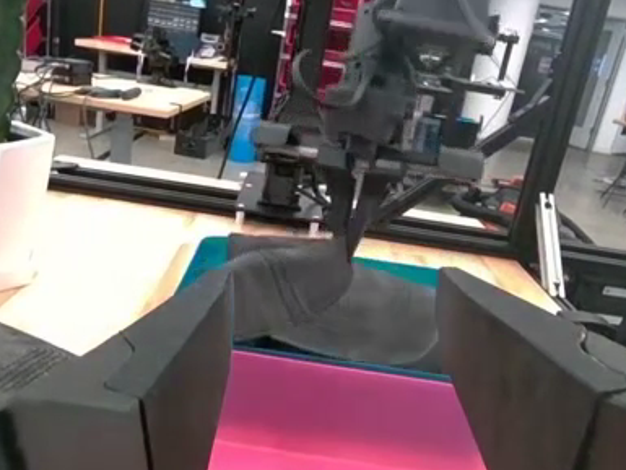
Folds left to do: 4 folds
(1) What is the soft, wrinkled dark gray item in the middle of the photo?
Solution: A piece of cloth
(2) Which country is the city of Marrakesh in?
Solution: Marrakesh is in Morocco.
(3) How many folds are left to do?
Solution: There are 4 folds left to do.
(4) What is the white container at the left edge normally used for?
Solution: Holding a plant
(5) To have my jaws aim straight at the pink bin at pixel (334, 426), which way in my camera view: up or down?
Solution: Down.
(6) How far forward until the jaws are level with the pink bin at pixel (334, 426) (mm)?
Solution: 188 millimetres.
(7) would 600 millimetres of forward travel leave the gripper short of the spot at pixel (319, 296)
(Y/N)
Solution: N.
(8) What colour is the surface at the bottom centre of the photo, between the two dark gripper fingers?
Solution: Bright pink
